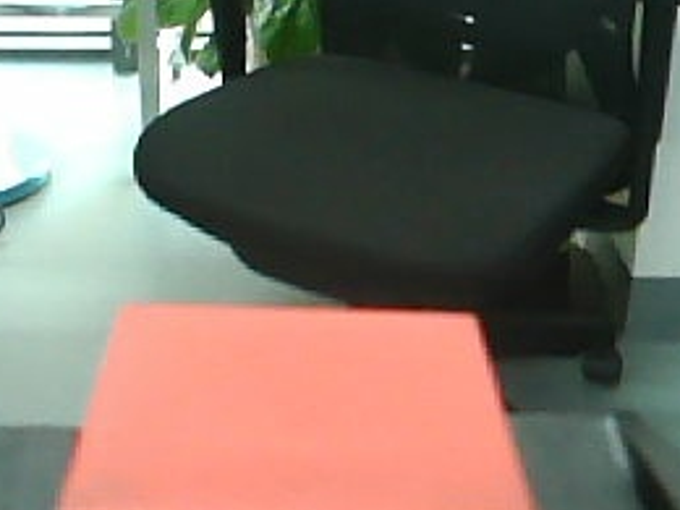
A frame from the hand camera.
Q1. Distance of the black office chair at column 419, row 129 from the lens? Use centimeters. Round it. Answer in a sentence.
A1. In camera coordinates, the black office chair at column 419, row 129 has a depth of 150 cm.

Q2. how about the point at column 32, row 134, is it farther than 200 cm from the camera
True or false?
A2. True.

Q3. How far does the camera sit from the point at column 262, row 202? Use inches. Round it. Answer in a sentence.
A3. The distance from the camera to the point at column 262, row 202 is 53 in.

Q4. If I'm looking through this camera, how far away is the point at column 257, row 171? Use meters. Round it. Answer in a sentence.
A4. The point at column 257, row 171 has a depth from the camera of 1.42 m.

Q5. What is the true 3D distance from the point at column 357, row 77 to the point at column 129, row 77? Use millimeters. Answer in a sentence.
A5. Measured point to point, the point at column 357, row 77 and the point at column 129, row 77 are 1359 mm apart.

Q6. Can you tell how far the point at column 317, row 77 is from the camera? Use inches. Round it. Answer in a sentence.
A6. The distance between the lens and the point at column 317, row 77 is 65 in.

